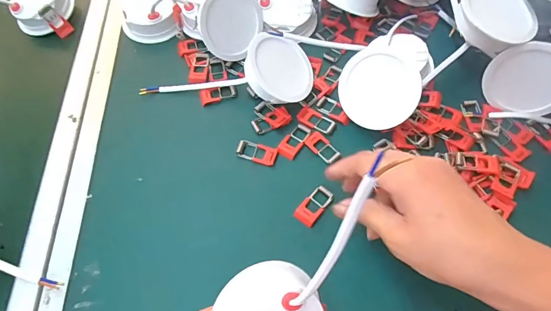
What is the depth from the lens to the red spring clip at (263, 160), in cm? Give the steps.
Edges: (236, 148), (276, 158)
True size parallel to the image plane ≈ 3.8 cm
Size in pixels = sqrt((276 - 236)^2 + (158 - 148)^2) = 41 px
Focal length ≈ 380 px
Distance from the camera = focal length * true size / size in pixels = 380 * 3.8 / 41 = 35.2 cm
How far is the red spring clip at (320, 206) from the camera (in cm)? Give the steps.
Edges: (327, 189), (300, 222)
True size parallel to the image plane ≈ 3.7 cm
Size in pixels = sqrt((327 - 300)^2 + (222 - 189)^2) = 43 px
Distance from the camera = focal length * true size / size in pixels = 380 * 3.7 / 43 = 32.7 cm
